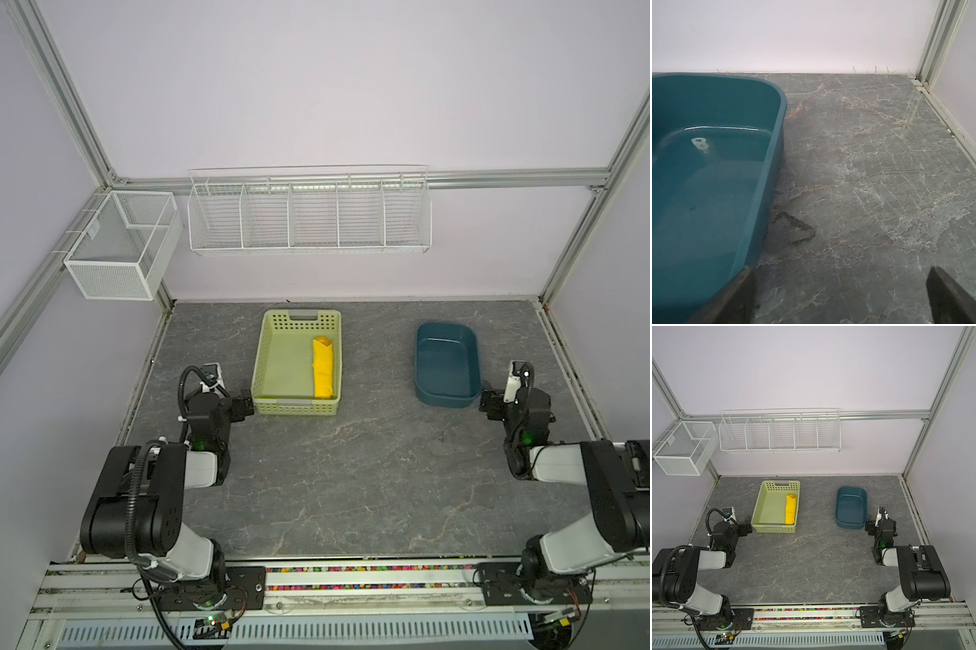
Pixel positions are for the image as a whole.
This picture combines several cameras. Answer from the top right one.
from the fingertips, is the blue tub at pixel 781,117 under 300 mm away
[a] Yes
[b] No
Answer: [a]
